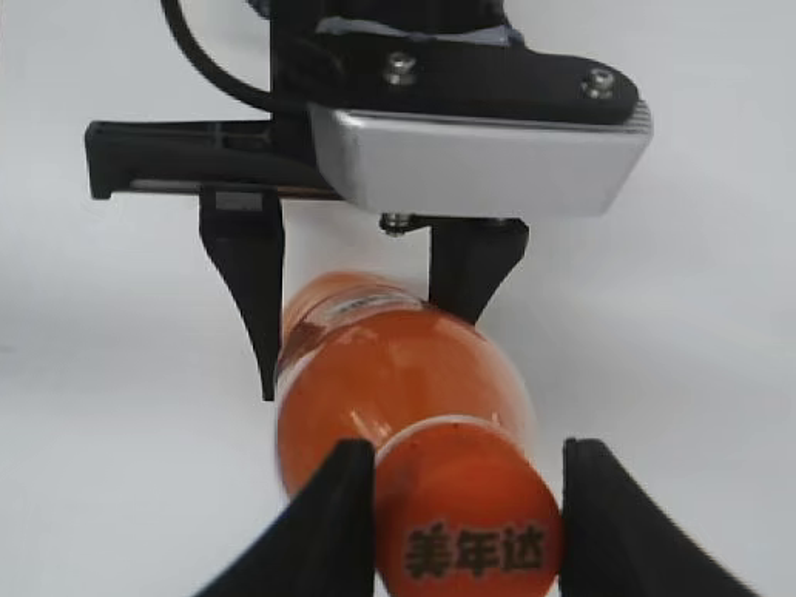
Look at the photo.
The left/right gap between the gripper fingers and the bottle @ column 386, row 378 measures 1.6 cm to the left.
Right now, the orange cap @ column 468, row 546 is 1.3 cm from the gripper tips.
Depth-wise, along the approach, the bottle @ column 386, row 378 lies in front of the fingers by 3.5 cm.
